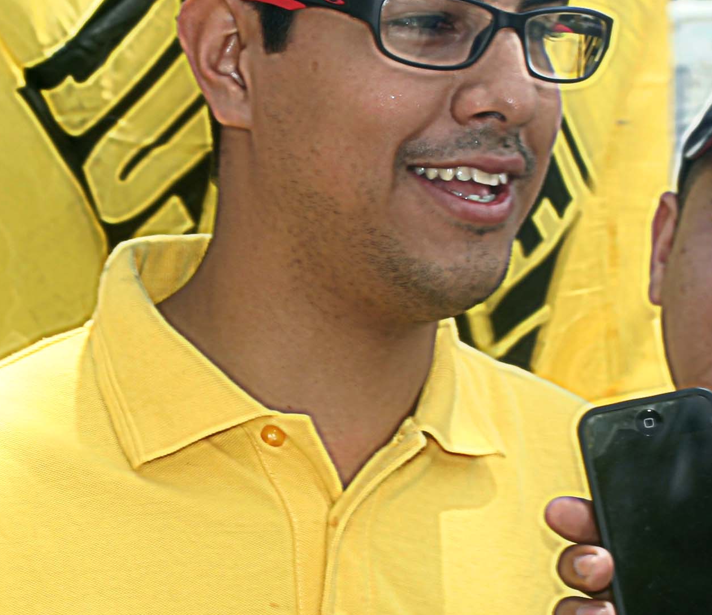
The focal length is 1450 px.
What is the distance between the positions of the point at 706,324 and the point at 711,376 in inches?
3.2

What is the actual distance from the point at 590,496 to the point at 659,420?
0.38 ft

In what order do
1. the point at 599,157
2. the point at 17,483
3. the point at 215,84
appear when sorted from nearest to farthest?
the point at 17,483 < the point at 215,84 < the point at 599,157

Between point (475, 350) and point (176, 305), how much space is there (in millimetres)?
510

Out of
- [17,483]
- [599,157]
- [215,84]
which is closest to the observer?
[17,483]

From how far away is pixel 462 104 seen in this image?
5.57ft

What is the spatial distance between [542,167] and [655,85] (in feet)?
3.16

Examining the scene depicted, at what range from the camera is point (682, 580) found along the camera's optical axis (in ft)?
4.90

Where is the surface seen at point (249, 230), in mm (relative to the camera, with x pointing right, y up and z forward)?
(-132, 96, 1804)

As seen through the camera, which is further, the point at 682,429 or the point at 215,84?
the point at 215,84

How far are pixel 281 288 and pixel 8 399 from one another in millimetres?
357

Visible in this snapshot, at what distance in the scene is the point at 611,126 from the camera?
8.58ft

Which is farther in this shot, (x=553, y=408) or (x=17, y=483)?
(x=553, y=408)

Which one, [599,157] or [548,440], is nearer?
[548,440]

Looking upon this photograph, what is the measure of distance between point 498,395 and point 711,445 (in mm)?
425

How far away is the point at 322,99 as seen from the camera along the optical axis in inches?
68.0

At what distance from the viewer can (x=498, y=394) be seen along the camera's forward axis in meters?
1.92

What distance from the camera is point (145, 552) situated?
4.98 ft

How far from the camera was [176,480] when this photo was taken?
1579 millimetres

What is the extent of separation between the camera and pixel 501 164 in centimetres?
172

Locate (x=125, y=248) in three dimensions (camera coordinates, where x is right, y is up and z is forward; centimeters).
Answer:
(-29, 7, 184)

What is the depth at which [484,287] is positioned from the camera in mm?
1707

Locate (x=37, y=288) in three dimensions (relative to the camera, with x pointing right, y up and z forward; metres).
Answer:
(-0.50, 0.03, 2.27)
